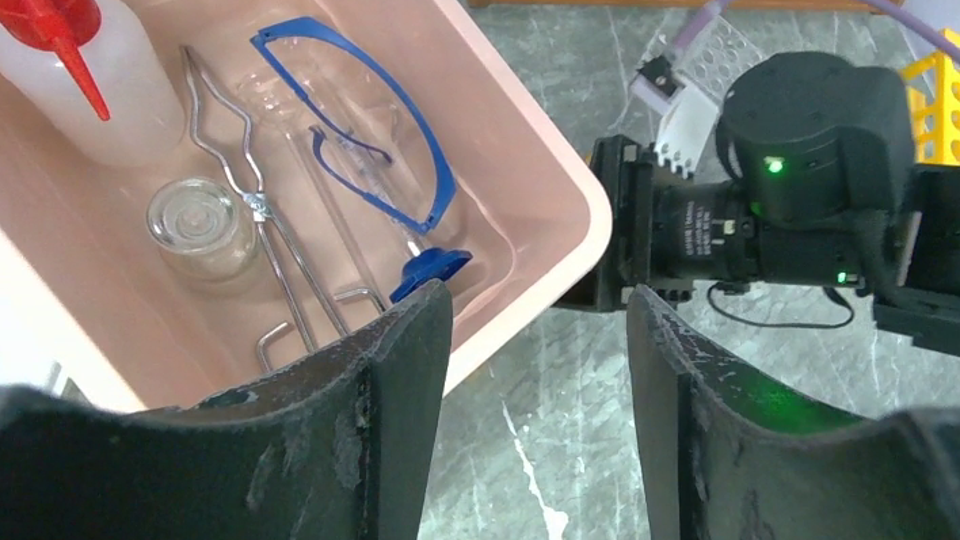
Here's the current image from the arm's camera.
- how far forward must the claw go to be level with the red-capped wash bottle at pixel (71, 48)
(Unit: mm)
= 116
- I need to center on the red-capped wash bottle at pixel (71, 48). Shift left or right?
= left
